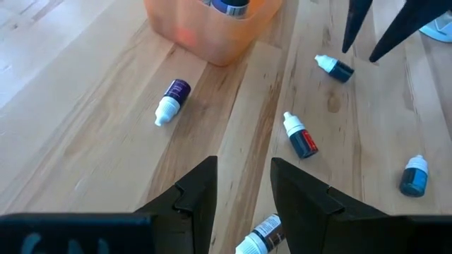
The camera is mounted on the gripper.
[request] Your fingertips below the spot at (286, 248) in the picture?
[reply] no
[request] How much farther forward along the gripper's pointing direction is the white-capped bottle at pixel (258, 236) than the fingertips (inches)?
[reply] ~1.3 in
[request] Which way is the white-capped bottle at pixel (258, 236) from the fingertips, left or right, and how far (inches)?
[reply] right 0.5 in
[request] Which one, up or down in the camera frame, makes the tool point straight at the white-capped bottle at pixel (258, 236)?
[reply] down
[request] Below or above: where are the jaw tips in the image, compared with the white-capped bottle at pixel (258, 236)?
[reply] above
